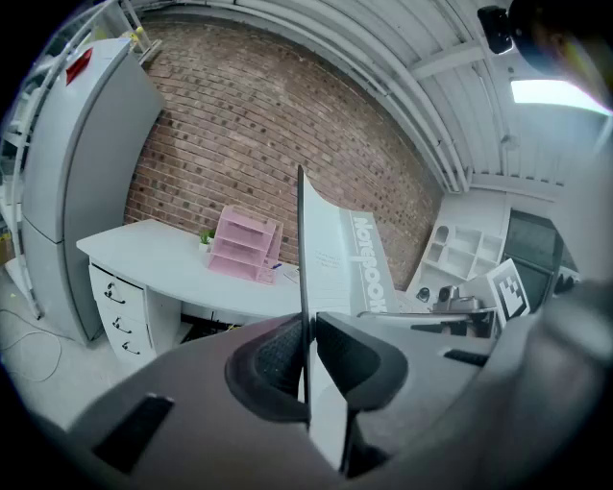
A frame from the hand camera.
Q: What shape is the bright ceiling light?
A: Roughly rectangular
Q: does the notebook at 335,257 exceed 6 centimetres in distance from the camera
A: Yep
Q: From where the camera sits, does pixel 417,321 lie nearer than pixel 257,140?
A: Yep
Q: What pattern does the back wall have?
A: It has a brick pattern in reddish-brown tones.
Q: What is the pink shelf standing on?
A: A white desk
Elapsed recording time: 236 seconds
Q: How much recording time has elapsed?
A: 236 seconds
